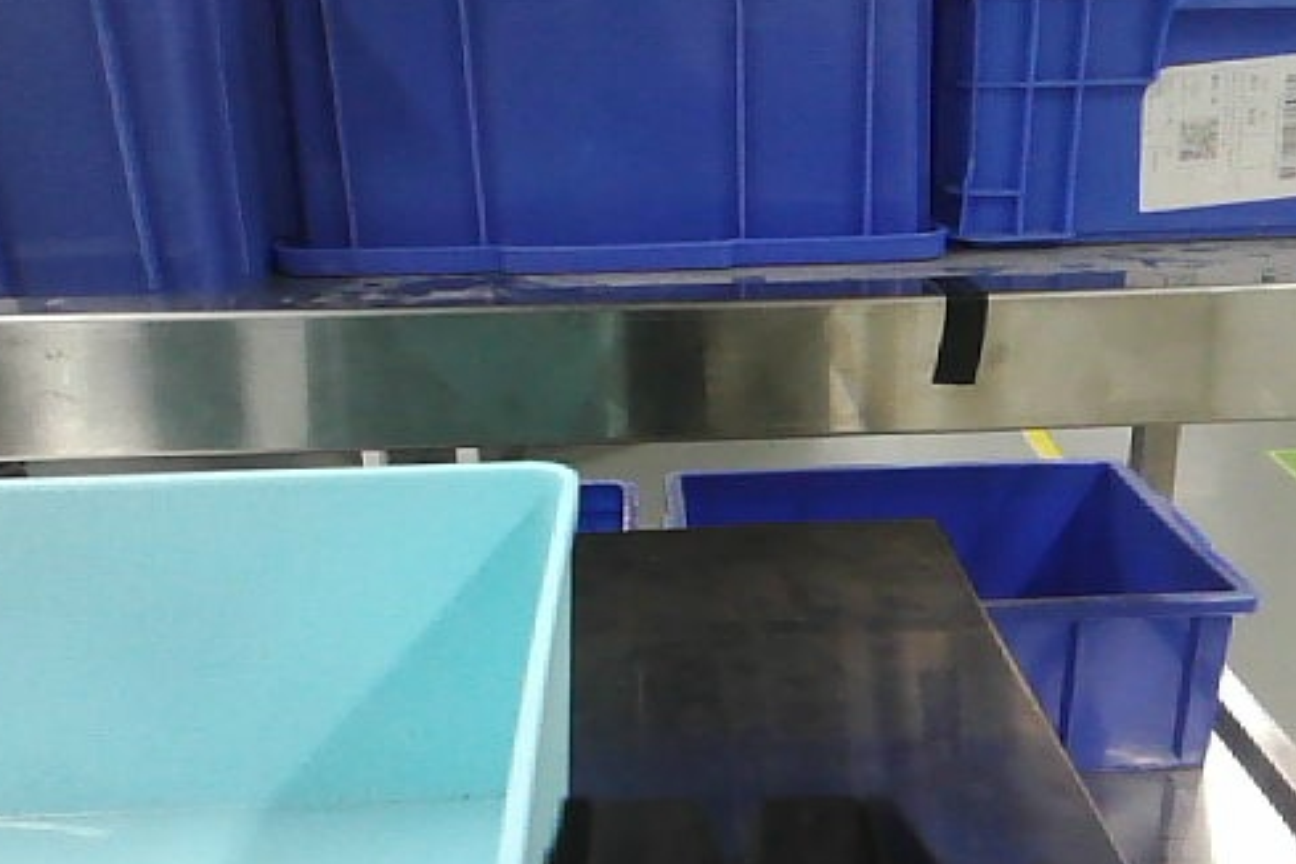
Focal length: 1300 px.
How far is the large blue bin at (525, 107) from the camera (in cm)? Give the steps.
Real size ≈ 32.5 cm
Edges: (292, 107), (926, 107)
Apparent size = 926 - 292 = 634 px
Distance from the camera = focal length · real size / apparent size = 1300 · 32.5 / 634 = 66.6 cm
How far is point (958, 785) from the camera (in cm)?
38.8
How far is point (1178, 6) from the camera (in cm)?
66.8
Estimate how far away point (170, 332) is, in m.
0.522
